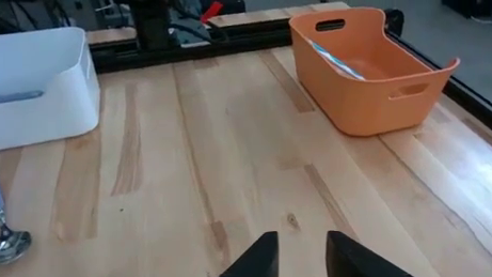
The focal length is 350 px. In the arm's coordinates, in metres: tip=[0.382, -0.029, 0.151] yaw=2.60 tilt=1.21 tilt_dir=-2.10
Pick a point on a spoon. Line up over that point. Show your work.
Spoon: pixel (9, 246)
Spot straight below the gripper: below the image
Gap right in the image ≈ -0.243 m
Gap up in the image ≈ 0.120 m
Image right, in the arm's axes = (cos(yaw), sin(yaw)) = (cos(2.60), sin(2.60)) = (-0.857, 0.516)
Image up, in the arm's axes = (-sin(yaw), cos(yaw)) = (-0.516, -0.857)
Move = gap right * image right + gap up * image up = -0.243 * (-0.857, 0.516) + 0.120 * (-0.516, -0.857) = (0.146, -0.228) m
New position = tip + move = (0.382, -0.029) + (0.146, -0.228) = (0.528, -0.257) m
Distance to move = sqrt(0.146^2 + (-0.228)^2) = 0.271 m
Lined up already (within 0.02 m)? 0.271 >= 0.02, so no
